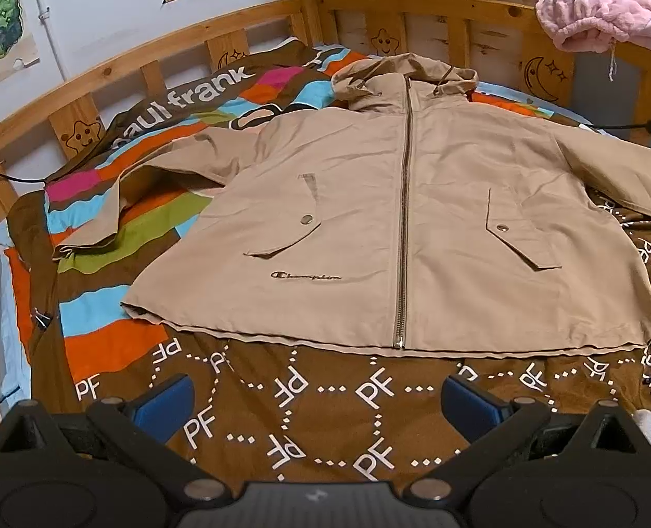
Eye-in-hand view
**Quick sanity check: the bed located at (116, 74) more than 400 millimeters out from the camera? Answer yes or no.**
Yes

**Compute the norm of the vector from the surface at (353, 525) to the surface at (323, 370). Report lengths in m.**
~0.291 meters

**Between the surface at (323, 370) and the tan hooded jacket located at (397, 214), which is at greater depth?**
The tan hooded jacket located at (397, 214)

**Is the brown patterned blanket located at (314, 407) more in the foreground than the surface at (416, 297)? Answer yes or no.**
Yes

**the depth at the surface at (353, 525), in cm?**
~4.9 centimeters

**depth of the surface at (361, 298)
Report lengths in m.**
~0.385 meters

